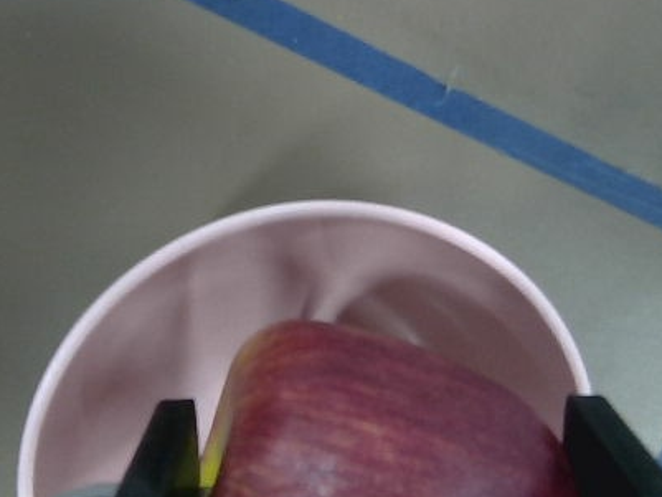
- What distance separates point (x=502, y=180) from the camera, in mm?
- Approx. 208mm.
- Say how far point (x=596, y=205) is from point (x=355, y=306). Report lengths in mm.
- Approx. 73mm.
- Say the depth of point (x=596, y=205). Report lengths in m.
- Approx. 0.214m.
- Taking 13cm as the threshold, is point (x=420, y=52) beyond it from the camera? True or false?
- True.
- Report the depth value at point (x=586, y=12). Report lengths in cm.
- Approx. 20.0cm.
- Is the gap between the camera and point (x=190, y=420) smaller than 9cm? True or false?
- False.
